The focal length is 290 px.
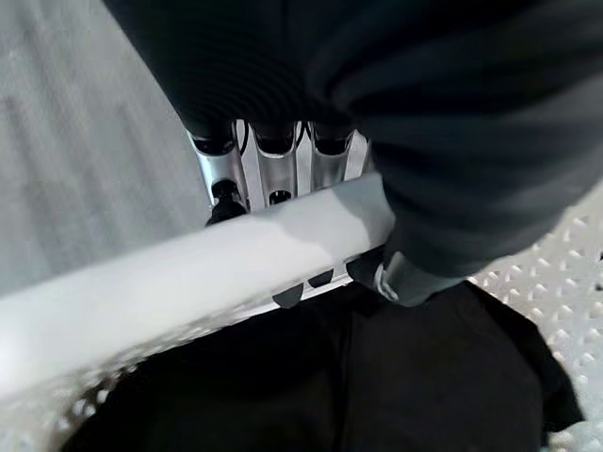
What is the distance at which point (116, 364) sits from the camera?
8.3 cm

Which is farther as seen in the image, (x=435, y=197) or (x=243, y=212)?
(x=243, y=212)

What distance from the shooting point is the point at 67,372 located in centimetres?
6.7

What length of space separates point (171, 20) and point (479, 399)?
21.3 cm

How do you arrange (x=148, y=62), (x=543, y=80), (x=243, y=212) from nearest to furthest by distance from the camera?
(x=543, y=80) < (x=148, y=62) < (x=243, y=212)

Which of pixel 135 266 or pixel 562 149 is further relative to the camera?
pixel 135 266

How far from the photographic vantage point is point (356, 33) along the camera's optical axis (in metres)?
0.044

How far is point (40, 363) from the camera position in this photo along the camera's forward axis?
6.3cm

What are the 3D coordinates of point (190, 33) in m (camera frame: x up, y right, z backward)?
(0.037, -0.021, -0.052)

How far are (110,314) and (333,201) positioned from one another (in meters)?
0.061

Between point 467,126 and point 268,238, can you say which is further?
point 268,238

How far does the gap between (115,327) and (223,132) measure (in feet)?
0.214

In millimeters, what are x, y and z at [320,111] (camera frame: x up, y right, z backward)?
(33, 3, -74)

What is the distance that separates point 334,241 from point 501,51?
0.055m

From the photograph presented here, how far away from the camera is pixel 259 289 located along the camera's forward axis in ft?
0.258

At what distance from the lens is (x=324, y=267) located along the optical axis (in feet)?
0.280

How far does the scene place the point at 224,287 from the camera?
2.94 inches

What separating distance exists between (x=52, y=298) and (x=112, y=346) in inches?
0.64

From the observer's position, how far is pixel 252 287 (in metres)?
0.078

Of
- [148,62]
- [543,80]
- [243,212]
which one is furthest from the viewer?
[243,212]

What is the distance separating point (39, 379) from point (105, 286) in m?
0.025

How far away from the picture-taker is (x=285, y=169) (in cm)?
14.2

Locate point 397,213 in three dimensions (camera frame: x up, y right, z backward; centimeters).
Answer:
(0.7, 2.2, -7.1)
